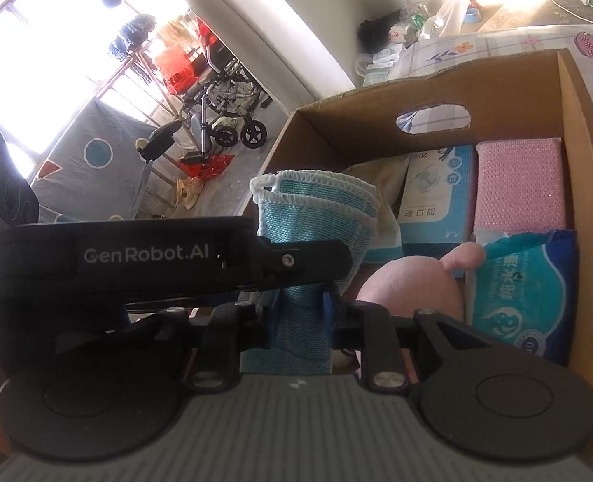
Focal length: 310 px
How far back from the lens is the surface at (253, 35)?
[A] 130.5 cm [B] 254.4 cm [C] 495.6 cm
A
What's the distance from my viewpoint to the surface at (417, 68)?
[A] 86.6 cm [B] 46.7 cm [C] 297.0 cm [D] 160.3 cm
B
the camera and the surface at (86, 159) more than 400 cm apart?
[A] No [B] Yes
A
Which is farther out, the surface at (540, 92) or the surface at (217, 151)?
[A] the surface at (217, 151) [B] the surface at (540, 92)
A
What's the distance from my viewpoint to the surface at (430, 200)?
[A] 27.8 cm [B] 16.7 cm
A
How far from the camera would you say the surface at (514, 73) is?
[A] 28.8 cm [B] 74.7 cm [C] 46.4 cm [D] 17.9 cm
D
